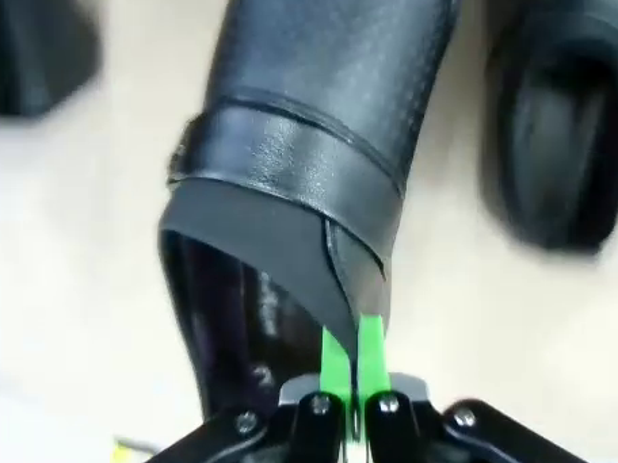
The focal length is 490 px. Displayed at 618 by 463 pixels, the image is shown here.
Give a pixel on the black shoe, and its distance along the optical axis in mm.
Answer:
[321, 77], 146 mm

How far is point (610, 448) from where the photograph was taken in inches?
14.95

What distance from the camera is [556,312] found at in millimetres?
318

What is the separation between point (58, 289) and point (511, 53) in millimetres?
378

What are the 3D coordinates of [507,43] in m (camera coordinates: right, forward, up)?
(0.078, 0.175, 0.075)

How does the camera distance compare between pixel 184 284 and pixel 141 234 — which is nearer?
pixel 184 284

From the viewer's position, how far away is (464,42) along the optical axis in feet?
0.815

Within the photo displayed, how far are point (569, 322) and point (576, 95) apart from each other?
20.6 cm

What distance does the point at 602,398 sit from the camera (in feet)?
1.152

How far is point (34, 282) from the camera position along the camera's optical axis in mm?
383

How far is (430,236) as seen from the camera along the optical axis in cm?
30.6

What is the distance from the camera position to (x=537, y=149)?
7.40 inches

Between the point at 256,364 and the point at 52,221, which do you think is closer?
the point at 256,364

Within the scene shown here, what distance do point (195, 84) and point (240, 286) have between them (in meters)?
0.167

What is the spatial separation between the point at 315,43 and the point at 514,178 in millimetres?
103

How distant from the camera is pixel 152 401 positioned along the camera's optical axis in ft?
1.397

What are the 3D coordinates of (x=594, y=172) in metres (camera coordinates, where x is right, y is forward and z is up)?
(0.123, 0.188, 0.025)
